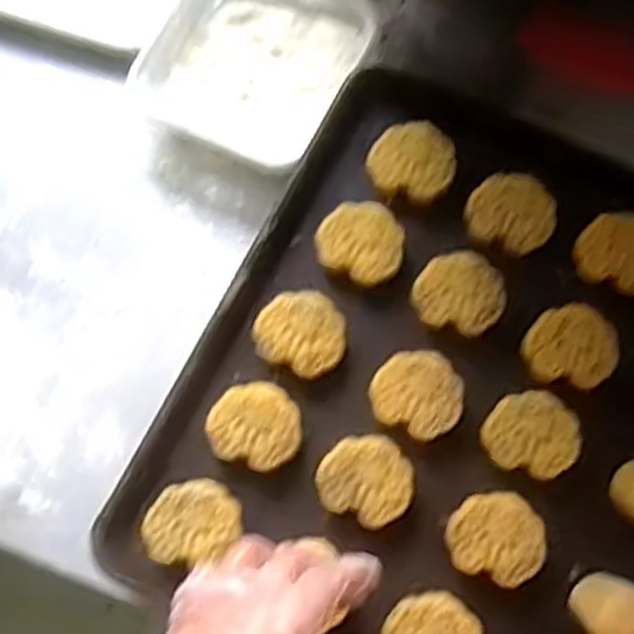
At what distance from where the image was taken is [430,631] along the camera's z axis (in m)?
0.514

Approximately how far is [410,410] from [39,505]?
0.949ft

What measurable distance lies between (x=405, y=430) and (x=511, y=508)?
0.084 metres

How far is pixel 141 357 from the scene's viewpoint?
653 mm

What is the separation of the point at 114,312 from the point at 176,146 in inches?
5.66

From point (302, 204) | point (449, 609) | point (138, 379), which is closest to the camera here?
point (449, 609)

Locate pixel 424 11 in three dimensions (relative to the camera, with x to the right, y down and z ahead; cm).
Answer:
(9.2, -26.0, 69.0)

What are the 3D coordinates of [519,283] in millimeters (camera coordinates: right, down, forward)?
(147, -25, 592)

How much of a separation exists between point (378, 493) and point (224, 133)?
29.3 cm

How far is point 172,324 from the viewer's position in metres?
0.660

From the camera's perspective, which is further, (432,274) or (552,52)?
(552,52)

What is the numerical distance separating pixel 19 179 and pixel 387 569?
42.6 centimetres

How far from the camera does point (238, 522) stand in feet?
1.768

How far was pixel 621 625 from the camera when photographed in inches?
18.85

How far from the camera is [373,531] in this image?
0.537 metres

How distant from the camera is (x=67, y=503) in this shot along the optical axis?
0.624 m

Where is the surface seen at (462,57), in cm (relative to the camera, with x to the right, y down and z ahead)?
(12.1, -21.5, 67.3)

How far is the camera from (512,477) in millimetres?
555

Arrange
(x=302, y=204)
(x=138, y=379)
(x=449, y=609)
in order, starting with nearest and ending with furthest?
(x=449, y=609)
(x=302, y=204)
(x=138, y=379)

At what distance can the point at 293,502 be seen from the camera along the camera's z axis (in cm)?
55.3

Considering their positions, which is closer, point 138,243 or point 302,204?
point 302,204

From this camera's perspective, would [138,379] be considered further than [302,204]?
Yes

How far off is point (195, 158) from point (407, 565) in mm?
357
